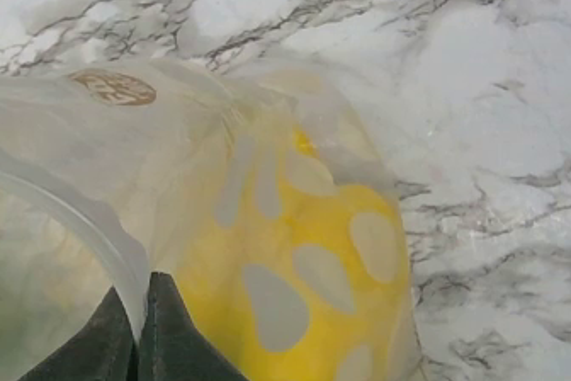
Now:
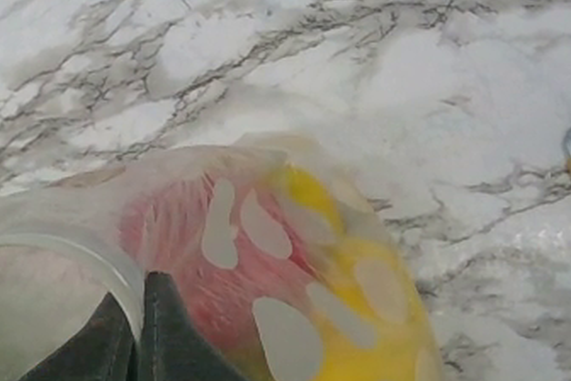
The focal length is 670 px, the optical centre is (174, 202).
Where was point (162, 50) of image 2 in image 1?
[195, 4]
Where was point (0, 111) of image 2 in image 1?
[17, 56]
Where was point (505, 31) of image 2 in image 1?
[568, 14]
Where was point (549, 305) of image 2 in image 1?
out of view
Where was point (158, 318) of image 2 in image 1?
on the gripper
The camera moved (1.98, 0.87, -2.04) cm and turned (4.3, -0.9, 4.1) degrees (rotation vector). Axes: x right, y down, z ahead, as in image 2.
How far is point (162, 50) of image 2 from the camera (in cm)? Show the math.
Same point in image 1: (195, 4)
Lens distortion: small
With the camera's turn undone = (195, 4) rotated by (-4.3, 0.9, -4.1) degrees = (193, 56)
Shift in x = 193 - 162 = 31 px
Pixels from centre = 193 - 174 = 19 px
Depth = (focal length * move right - pixels from centre * move ahead) / shift = (670 * 1.98 - 19 * (-2.04)) / 31 = (1326.6 - (-38.76)) / 31 = 1365.36 / 31 = 44.0 cm
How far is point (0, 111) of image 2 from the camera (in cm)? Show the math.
Same point in image 1: (17, 56)
Lens distortion: small
With the camera's turn undone = (17, 56) rotated by (-4.3, 0.9, -4.1) degrees = (22, 119)
Shift in x = 22 - 0 = 22 px
Pixels from centre = 22 - 174 = -152 px
Depth = (focal length * move right - pixels from centre * move ahead) / shift = (670 * 1.98 - (-152) * (-2.04)) / 22 = (1326.6 - 310.08) / 22 = 1016.52 / 22 = 46.2 cm
